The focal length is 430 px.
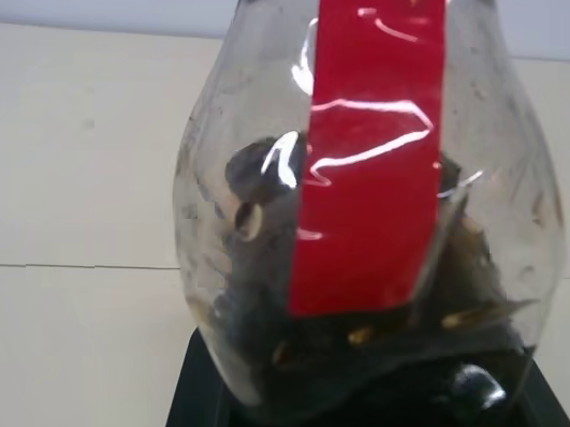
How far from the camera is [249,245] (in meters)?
0.167

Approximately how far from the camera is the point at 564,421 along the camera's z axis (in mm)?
63

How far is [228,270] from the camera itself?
6.56 inches

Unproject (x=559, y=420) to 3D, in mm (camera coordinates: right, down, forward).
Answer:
(42, 32, 64)

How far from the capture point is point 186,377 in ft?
0.229

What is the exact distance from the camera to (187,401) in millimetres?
66

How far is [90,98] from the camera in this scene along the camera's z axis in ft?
1.172

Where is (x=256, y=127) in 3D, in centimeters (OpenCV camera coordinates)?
(-1.3, -3.9, 18.9)

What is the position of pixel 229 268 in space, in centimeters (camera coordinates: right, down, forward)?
(-2.2, 2.2, 16.7)

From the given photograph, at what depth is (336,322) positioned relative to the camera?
76 mm

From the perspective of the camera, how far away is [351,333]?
7.0 cm

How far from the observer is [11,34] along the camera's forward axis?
46.4 cm
